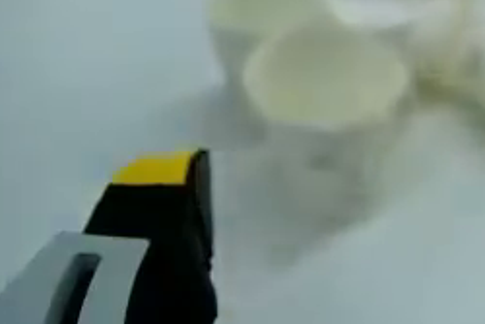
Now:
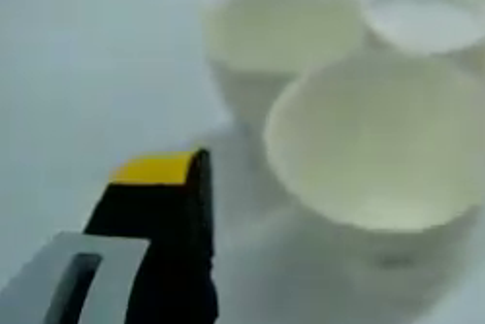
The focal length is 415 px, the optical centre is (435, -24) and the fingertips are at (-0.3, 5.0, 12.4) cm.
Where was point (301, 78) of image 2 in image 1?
[273, 38]
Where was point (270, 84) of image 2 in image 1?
[254, 42]
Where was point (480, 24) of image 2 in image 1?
[410, 13]
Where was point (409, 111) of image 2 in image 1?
[344, 65]
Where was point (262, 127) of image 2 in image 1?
[243, 73]
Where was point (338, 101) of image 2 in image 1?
[300, 55]
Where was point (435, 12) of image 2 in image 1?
[380, 1]
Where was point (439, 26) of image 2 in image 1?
[378, 12]
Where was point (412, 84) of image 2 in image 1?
[349, 48]
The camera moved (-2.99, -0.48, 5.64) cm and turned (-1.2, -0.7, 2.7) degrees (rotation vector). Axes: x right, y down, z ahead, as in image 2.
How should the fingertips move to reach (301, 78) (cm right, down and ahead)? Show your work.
Match in image 1: (273, 38)
Lens distortion: large, but it mostly cancels out here
With the camera's turn undone = (273, 38) rotated by (1.2, 0.7, -2.7) degrees = (282, 36)
Shift in y = 36 − 78 = -42 px
Pixels from centre = 36 − (-24) = 60 px
Depth = (focal length × move down − pixels from centre × move ahead) ÷ shift = (415 × (-0.48) − 60 × 5.64) ÷ (-42) = (-199.2 − 338.4) ÷ (-42) = -537.6 ÷ (-42) = 12.8 cm
Right of the camera ≈ -4.4 cm
Down from the camera ≈ 3.3 cm
From the fingertips = (right, down, depth) − fingertips = (-4.4, 3.3, 12.8) − (-0.3, 5.0, 12.4) = (-4.1, -1.7, 0.4) cm
If I closed now, would that point be between the fingertips? maybe
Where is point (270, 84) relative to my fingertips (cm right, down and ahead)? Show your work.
Match in image 1: (254, 42)
Lens distortion: large, but it mostly cancels out here
With the camera's turn undone = (254, 42) rotated by (1.2, 0.7, -2.7) degrees = (264, 41)
Shift in y = 41 − 84 = -43 px
Pixels from centre = 41 − (-24) = 65 px
Depth = (focal length × move down − pixels from centre × move ahead) ÷ shift = (415 × (-0.48) − 65 × 5.64) ÷ (-43) = (-199.2 − 366.6) ÷ (-43) = -565.8 ÷ (-43) = 13.2 cm
Right of the camera ≈ -5.7 cm
Down from the camera ≈ 3.7 cm
From the fingertips = (right, down, depth) − fingertips = (-5.7, 3.7, 13.2) − (-0.3, 5.0, 12.4) = (-5.4, -1.3, 0.8) cm
If I closed now, would that point be between the fingertips? no
